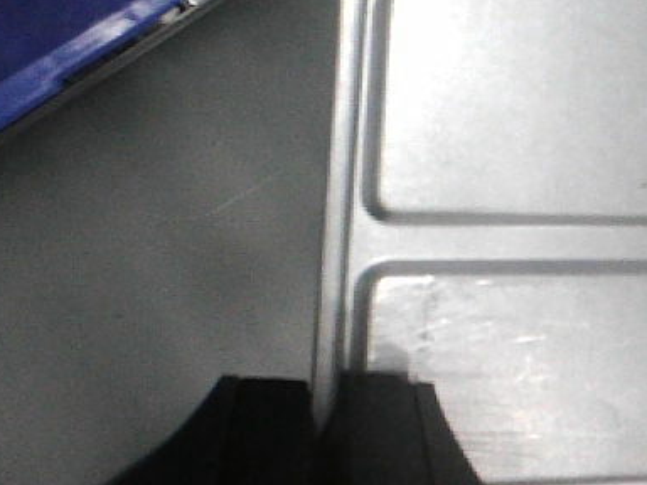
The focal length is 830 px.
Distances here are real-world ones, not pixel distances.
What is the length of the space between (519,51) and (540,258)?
0.033m

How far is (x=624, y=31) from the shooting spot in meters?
0.129

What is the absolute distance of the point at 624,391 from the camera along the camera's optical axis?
0.467 ft

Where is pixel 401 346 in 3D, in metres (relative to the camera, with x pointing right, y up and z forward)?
(0.013, -0.017, 0.134)

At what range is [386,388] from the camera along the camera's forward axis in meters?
0.116

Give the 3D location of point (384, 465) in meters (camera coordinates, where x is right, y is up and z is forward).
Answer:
(0.007, -0.026, 0.095)

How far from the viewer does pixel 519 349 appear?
0.451 feet

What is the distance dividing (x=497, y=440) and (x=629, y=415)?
0.023 m

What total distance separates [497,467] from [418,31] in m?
0.073

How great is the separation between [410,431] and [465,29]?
6.0 centimetres

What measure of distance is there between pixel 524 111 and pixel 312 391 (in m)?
0.054

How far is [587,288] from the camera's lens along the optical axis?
0.137 meters

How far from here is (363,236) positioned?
12.9 centimetres

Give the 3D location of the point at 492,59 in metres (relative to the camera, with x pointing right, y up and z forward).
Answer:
(0.025, 0.028, 0.127)

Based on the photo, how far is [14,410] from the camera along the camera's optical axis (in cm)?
92.2

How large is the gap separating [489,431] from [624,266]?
35mm

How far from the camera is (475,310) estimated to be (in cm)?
13.5

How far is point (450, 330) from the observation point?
135 millimetres
